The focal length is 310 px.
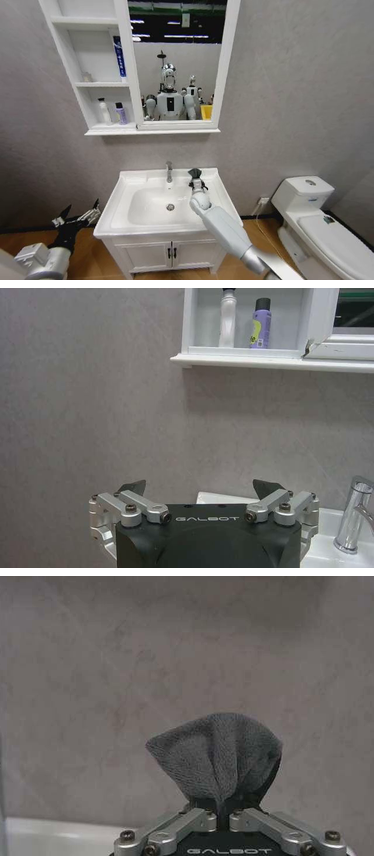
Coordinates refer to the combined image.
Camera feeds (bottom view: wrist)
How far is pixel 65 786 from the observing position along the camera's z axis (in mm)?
329

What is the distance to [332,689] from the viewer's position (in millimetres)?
321

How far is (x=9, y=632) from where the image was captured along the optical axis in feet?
0.964

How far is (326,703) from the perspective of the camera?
1.064ft

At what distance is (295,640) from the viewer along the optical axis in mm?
308

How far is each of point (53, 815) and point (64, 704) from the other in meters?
0.127

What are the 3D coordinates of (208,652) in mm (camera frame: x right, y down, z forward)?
(22, -63, 306)

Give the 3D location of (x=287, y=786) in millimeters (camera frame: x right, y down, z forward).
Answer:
(117, 82, 343)

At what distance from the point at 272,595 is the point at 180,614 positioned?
91 millimetres

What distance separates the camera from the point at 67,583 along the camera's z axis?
0.287 metres

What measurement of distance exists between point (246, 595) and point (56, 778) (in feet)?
0.886

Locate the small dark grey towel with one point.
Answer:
[215, 755]

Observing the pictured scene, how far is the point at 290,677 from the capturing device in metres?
0.316

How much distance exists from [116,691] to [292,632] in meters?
0.188

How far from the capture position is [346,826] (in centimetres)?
35.9
